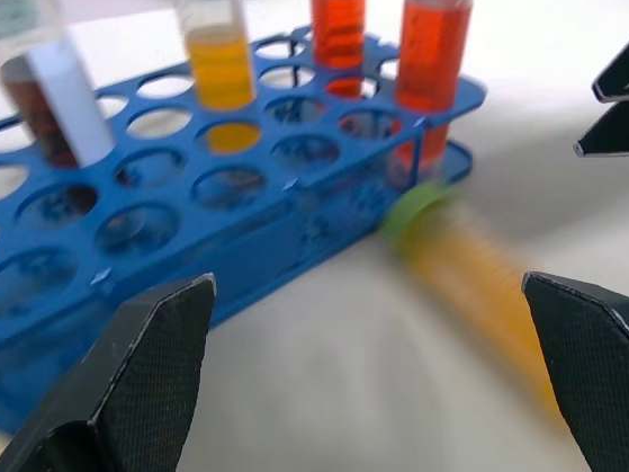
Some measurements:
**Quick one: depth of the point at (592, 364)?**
About 0.073 m

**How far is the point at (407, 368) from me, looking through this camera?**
About 0.159 m

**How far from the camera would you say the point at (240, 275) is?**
About 0.171 m

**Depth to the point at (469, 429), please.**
About 0.141 m

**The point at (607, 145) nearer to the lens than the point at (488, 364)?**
Yes

